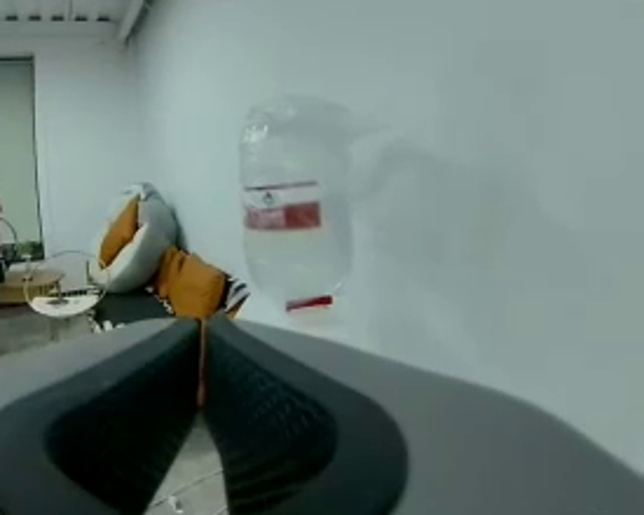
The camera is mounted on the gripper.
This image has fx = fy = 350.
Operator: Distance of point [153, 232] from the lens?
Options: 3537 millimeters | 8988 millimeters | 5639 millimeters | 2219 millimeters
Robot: 2219 millimeters
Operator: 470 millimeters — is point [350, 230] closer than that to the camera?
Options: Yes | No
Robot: No
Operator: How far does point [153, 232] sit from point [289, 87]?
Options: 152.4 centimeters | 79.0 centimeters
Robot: 152.4 centimeters
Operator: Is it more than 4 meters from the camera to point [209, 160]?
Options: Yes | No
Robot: No
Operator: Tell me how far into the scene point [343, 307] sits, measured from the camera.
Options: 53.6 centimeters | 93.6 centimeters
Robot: 93.6 centimeters
